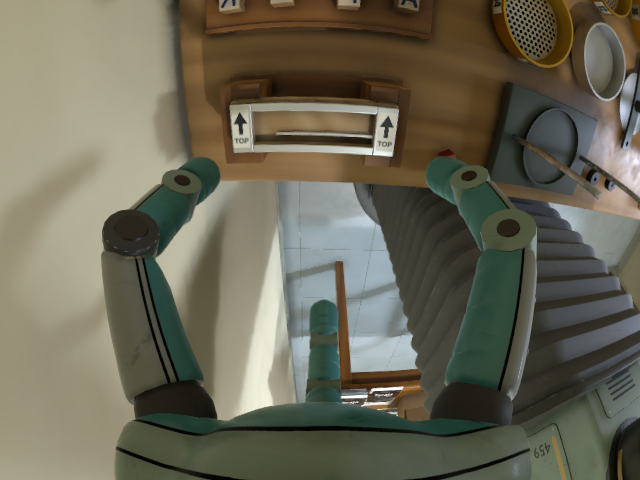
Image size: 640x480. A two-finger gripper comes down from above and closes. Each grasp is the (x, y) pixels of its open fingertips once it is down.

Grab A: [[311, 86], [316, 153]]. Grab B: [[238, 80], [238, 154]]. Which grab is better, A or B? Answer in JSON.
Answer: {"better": "A", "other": "off_balance"}

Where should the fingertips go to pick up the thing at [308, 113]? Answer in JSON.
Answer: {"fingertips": [[313, 152], [315, 85]]}

